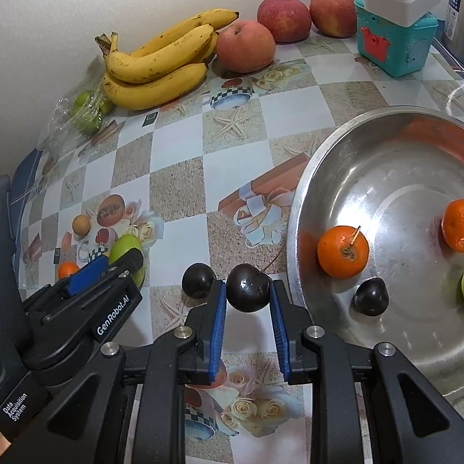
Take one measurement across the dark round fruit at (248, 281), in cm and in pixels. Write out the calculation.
Real size: about 2.6 cm
Edges: (245, 312), (251, 264)
Size in the image = sqrt((251 - 245)^2 + (312 - 264)^2) = 48 px
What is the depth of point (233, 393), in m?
0.162
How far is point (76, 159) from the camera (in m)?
0.315
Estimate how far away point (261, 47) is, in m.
0.211
